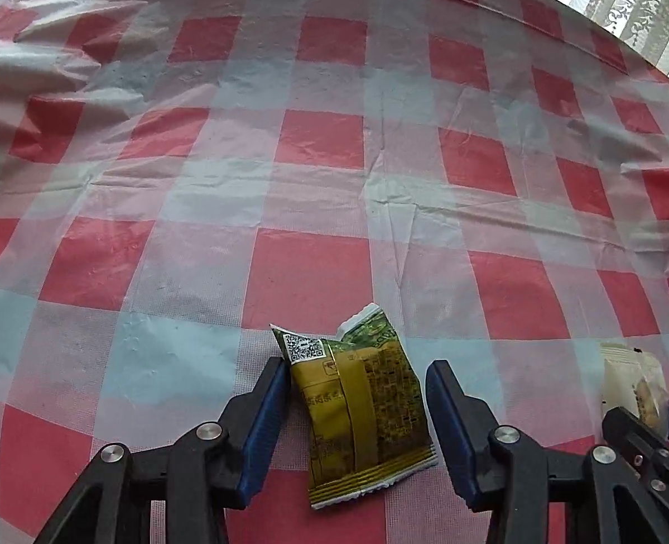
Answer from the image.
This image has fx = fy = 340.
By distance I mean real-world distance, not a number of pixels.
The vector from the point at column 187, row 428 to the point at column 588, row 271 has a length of 0.247 m.
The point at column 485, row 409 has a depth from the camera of 0.085 m.
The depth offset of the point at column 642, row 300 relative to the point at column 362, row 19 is -0.062 m.
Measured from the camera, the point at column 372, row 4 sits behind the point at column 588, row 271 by 0.056 m.
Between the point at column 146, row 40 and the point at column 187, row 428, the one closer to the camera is the point at column 187, row 428.
